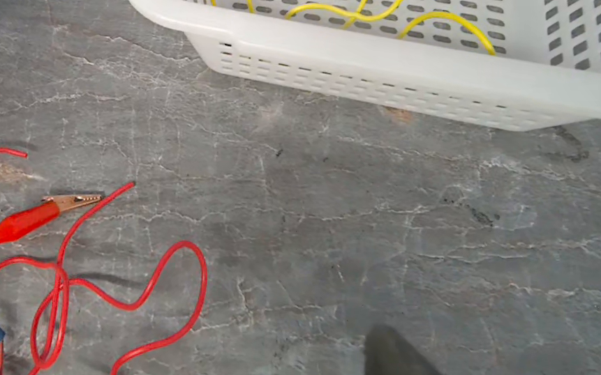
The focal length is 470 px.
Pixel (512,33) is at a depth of 13 in.
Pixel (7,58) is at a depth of 11 in.
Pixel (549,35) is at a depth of 12 in.
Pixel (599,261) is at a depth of 12 in.
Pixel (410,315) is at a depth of 11 in.
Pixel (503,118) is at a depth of 11 in.
